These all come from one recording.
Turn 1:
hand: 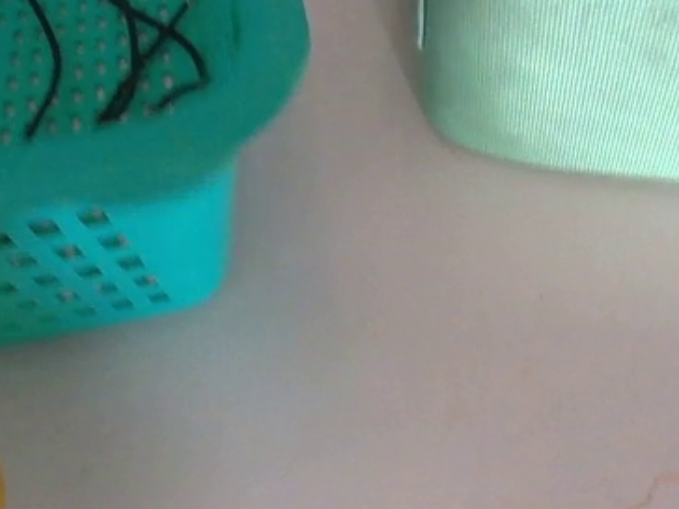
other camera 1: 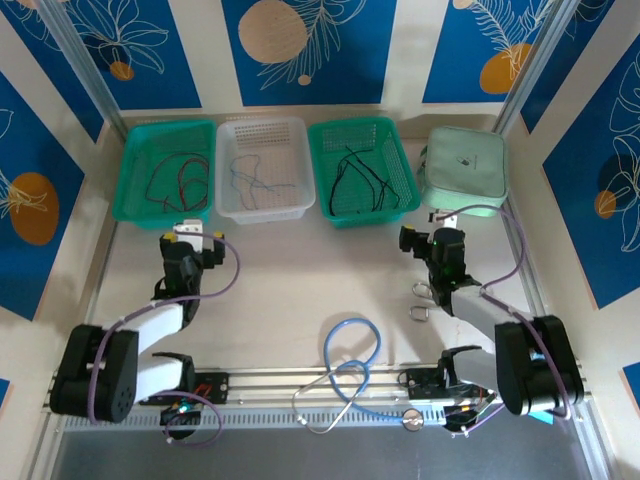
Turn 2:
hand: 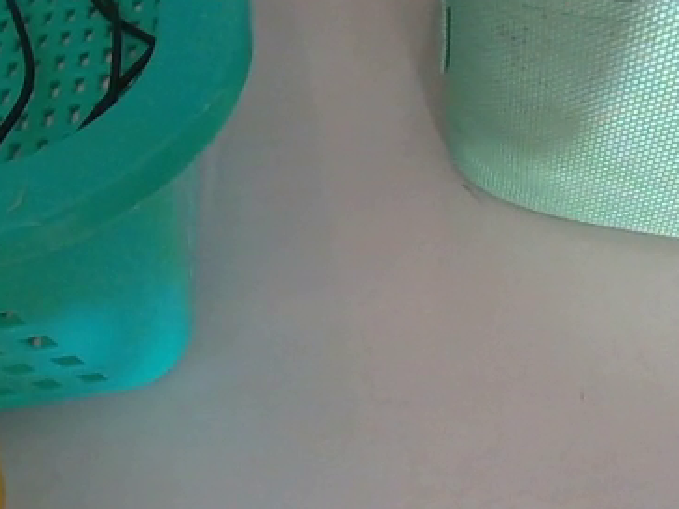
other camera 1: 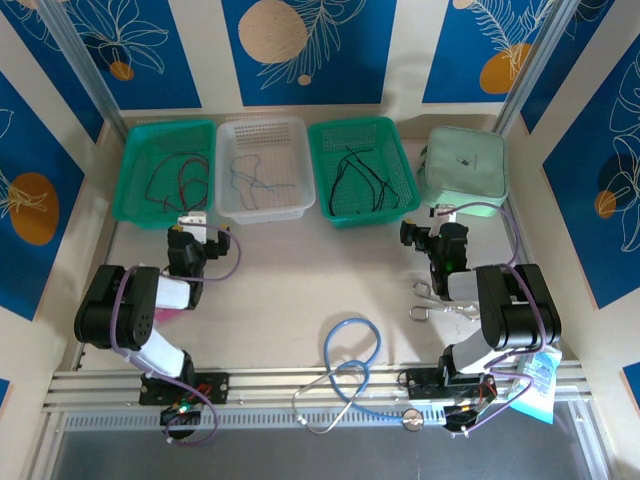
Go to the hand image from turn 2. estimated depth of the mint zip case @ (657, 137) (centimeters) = 17
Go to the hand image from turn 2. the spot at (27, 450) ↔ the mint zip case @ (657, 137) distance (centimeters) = 17
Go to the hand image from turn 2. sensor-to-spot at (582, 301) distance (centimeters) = 19
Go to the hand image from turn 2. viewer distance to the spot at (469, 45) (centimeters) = 18
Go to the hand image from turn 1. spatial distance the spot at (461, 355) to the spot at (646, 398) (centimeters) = 5
